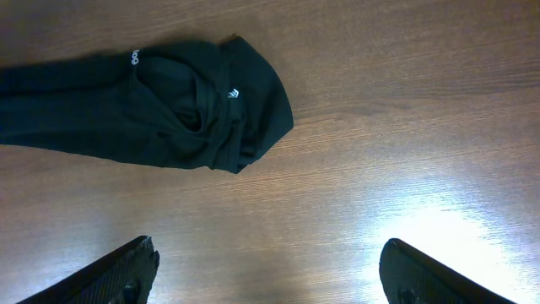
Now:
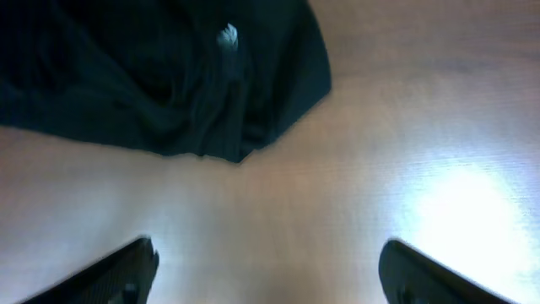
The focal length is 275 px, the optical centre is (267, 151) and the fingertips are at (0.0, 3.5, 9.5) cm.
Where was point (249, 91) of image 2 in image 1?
[244, 126]
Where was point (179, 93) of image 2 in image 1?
[204, 126]
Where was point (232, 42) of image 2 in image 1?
[235, 98]
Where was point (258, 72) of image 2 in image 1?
[250, 115]
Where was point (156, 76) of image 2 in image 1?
[186, 116]
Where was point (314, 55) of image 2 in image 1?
[282, 105]
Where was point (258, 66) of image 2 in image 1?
[250, 111]
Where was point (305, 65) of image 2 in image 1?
[277, 111]
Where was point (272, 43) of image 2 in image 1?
[258, 98]
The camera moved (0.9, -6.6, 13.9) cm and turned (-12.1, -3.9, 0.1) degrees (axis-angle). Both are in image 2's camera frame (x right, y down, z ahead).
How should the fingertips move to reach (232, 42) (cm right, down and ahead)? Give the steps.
In image 1: (235, 98)
Lens distortion: small
Corrected for the turn = (235, 98) rotated by (12.1, 3.9, -0.1) degrees = (252, 35)
Disparity in x = 252 − 232 = 20 px
Pixels from centre = 252 − 267 = -15 px
Depth = (focal length × move right − pixels from centre × move ahead) / disparity = (275 × 0.9 − (-15) × 13.9) / 20 = (247.5 − (-208.5)) / 20 = 456 / 20 = 22.8 cm
Right of the camera = (x − centre x) × depth / focal length = (232 − 267) × 22.8 / 275 = -2.9 cm
Down from the camera = (y − centre y) × depth / focal length = (42 − 151) × 22.8 / 275 = -9.0 cm
Offset = (right, down, depth) − fingertips = (-2.9, -9.0, 22.8) − (0.0, 3.5, 9.5) = (-2.9, -12.5, 13.3) cm
Between the fingers? no
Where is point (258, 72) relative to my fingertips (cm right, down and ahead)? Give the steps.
In image 1: (250, 115)
Lens distortion: small
Corrected for the turn = (250, 115) rotated by (12.1, 3.9, -0.1) degrees = (268, 53)
Disparity in y = 53 − 72 = -19 px
Pixels from centre = 53 − 151 = -98 px
Depth = (focal length × move down − pixels from centre × move ahead) / disparity = (275 × (-6.6) − (-98) × 13.9) / (-19) = (-1815 − (-1362.2)) / (-19) = -452.8 / (-19) = 23.8 cm
Right of the camera = (x − centre x) × depth / focal length = (258 − 267) × 23.8 / 275 = -0.8 cm
Down from the camera = (y − centre y) × depth / focal length = (72 − 151) × 23.8 / 275 = -6.8 cm
Offset = (right, down, depth) − fingertips = (-0.8, -6.8, 23.8) − (0.0, 3.5, 9.5) = (-0.8, -10.3, 14.3) cm
Between the fingers? no
